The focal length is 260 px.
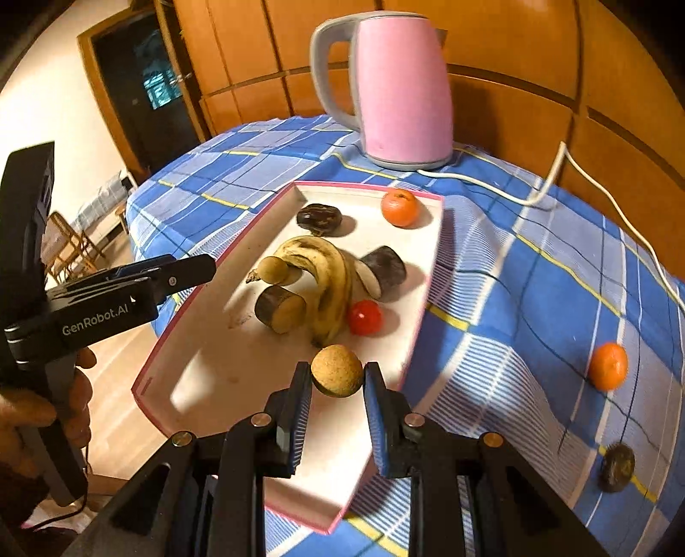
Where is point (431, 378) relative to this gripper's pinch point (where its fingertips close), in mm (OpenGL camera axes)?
(64, -18, -39)

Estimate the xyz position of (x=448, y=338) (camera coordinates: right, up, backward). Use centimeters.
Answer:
(8.3, -2.9, -18.4)

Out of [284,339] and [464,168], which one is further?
[464,168]

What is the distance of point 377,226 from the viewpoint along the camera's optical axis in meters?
0.27

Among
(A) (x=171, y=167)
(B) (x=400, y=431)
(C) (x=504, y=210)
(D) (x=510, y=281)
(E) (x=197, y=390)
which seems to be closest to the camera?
(B) (x=400, y=431)

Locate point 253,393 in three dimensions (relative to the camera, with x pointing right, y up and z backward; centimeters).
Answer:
(-6.2, -6.9, -17.8)

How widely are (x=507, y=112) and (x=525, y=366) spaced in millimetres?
428

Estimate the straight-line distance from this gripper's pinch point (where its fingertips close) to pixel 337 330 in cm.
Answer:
5.8

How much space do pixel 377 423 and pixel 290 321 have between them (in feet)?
0.40

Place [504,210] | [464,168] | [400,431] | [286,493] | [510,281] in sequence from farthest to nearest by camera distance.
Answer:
[464,168] → [504,210] → [510,281] → [286,493] → [400,431]

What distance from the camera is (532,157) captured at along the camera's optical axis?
315 mm

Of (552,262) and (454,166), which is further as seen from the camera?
(454,166)

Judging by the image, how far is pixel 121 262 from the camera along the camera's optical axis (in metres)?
1.34

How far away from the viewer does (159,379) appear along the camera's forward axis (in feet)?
0.60

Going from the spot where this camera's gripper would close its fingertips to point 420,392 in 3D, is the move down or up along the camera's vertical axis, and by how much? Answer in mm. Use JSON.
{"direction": "down", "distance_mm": 26}

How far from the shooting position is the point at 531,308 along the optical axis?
0.19m

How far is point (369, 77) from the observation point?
0.817ft

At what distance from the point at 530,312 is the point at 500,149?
354mm

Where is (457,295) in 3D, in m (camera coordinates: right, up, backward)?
(0.099, 0.003, -0.202)

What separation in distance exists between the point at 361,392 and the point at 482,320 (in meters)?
0.10

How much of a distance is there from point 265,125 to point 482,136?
0.63 meters

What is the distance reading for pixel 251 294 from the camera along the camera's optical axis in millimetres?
237

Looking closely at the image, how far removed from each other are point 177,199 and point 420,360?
20.72 inches

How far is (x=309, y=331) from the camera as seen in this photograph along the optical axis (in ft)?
0.61

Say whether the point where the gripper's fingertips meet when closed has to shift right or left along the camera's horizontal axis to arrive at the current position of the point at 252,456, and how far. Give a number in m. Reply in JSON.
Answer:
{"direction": "left", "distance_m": 0.025}

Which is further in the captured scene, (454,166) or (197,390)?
(454,166)

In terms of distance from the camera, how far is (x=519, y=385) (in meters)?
0.13
